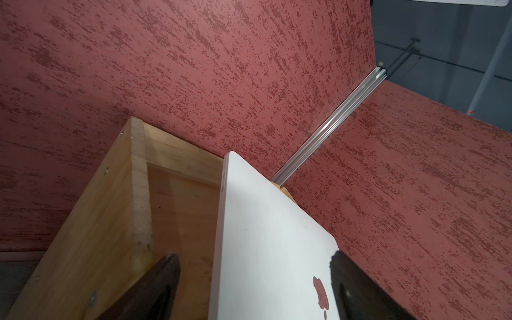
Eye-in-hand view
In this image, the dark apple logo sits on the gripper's right.
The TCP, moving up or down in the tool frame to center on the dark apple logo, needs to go 4.8 inches down.
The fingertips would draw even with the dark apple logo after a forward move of 2.4 inches.
